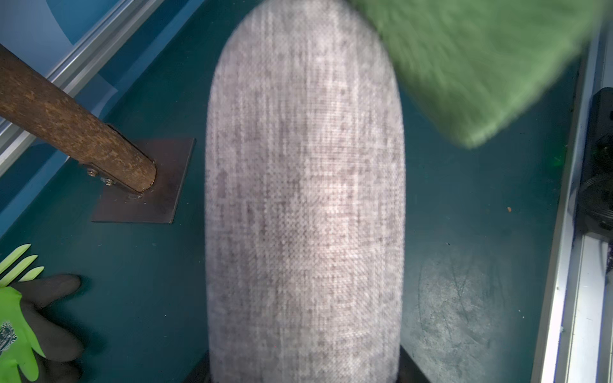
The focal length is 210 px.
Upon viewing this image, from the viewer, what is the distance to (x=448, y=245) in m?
0.246

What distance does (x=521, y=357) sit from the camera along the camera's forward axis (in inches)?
8.07

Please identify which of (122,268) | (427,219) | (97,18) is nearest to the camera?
(427,219)

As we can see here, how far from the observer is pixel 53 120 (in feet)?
0.681

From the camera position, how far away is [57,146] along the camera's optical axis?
0.225 metres

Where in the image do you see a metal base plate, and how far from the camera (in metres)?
[167, 181], 0.326 metres

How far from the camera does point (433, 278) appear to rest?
23.7 centimetres

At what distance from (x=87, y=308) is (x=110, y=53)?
36.8 centimetres

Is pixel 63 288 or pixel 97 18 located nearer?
pixel 63 288

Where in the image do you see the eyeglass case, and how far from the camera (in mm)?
(305,199), 50 mm

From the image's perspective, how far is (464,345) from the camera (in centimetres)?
21.4

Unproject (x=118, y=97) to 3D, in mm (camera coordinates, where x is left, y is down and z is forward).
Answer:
(353, -191, 408)

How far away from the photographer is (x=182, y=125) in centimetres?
36.2

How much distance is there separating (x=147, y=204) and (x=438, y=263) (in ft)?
1.300

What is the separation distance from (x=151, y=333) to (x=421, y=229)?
34.5cm

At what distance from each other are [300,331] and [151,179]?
353 millimetres

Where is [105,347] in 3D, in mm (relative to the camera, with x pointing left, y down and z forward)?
(242, 163, 261)

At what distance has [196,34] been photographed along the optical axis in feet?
1.444

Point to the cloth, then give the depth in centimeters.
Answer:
[481, 59], 5.2 centimeters

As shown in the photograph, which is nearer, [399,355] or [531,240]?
[399,355]
